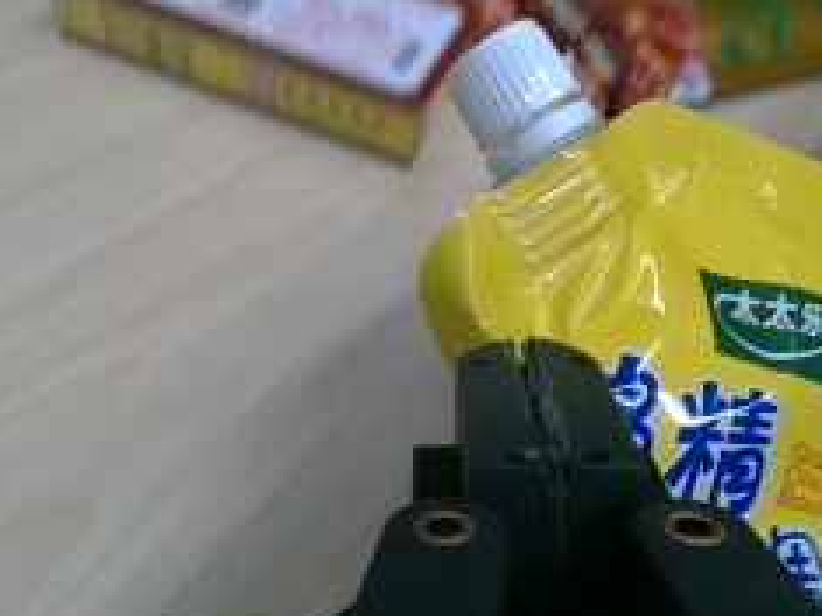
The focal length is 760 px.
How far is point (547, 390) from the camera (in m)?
0.094
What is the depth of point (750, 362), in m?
0.126
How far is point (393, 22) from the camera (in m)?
0.239
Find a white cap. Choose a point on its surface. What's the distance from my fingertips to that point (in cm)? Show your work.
Where the fingertips would meet: pixel (519, 407), depth ~ 11.4 cm
White cap: pixel (515, 99), depth ~ 13.9 cm
Ahead = object depth - fingertip depth = 13.9 - 11.4 = 2.5 cm
Right of the fingertips ~ 0.2 cm
Down from the fingertips ~ -5.5 cm
Total distance = sqrt(ahead**2 + right**2 + down**2) = sqrt(2.5**2 + 0.2**2 + (-5.5)**2) = 6.0 cm
